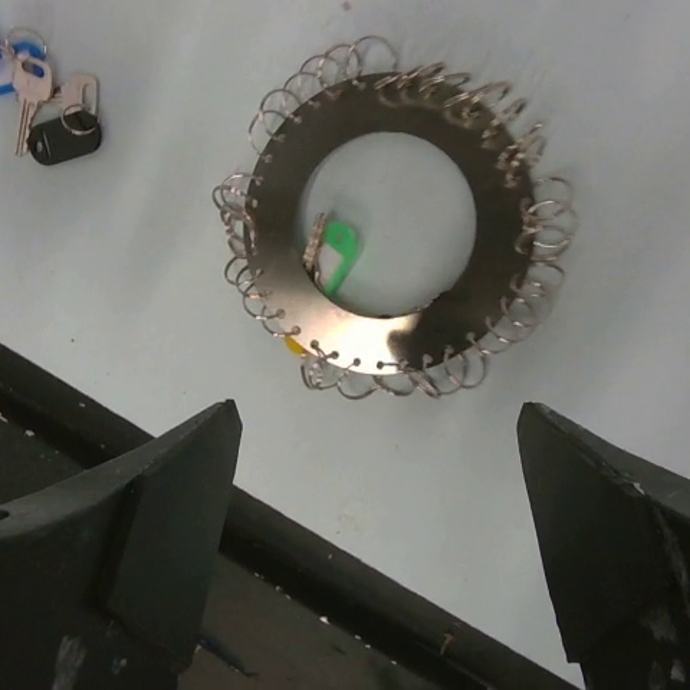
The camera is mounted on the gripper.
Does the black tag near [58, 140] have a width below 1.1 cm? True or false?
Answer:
False
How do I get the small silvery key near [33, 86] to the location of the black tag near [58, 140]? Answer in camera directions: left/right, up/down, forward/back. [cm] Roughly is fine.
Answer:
Right 1 cm, down 3 cm, forward 0 cm
